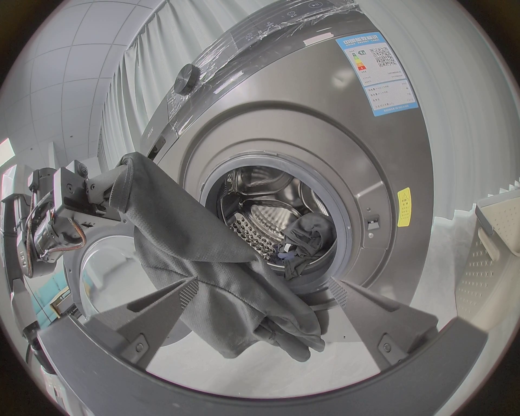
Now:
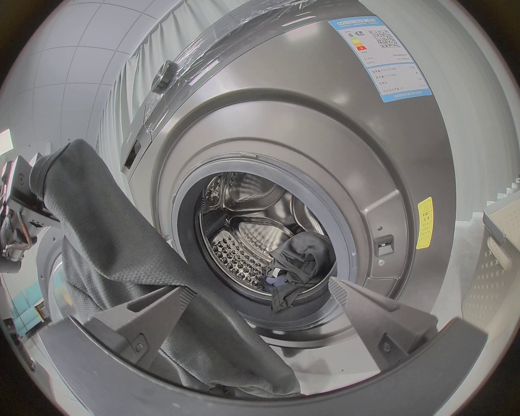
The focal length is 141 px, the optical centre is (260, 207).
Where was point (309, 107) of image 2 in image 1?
[317, 118]
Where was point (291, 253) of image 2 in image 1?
[300, 231]
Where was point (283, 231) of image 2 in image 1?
[291, 212]
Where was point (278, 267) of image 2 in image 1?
[289, 243]
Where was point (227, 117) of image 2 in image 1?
[251, 121]
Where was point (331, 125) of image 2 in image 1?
[334, 133]
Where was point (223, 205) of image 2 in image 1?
[236, 190]
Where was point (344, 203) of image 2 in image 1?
[341, 190]
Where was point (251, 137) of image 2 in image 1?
[272, 138]
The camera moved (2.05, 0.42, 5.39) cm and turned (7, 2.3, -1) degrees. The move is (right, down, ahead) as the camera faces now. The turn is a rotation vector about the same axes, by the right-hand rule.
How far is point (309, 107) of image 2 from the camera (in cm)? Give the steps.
Same point in image 1: (317, 118)
Lens distortion: too large to triangulate
Estimated depth ≈ 11.2 cm
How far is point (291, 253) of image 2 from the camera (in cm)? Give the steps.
Same point in image 1: (300, 231)
Lens distortion: small
With the camera's turn undone = (300, 231) rotated by (-7, -2.3, 1) degrees = (294, 250)
Parallax in x = 294 - 291 = 3 px, too small to triangulate
Estimated depth ≈ 33.3 cm
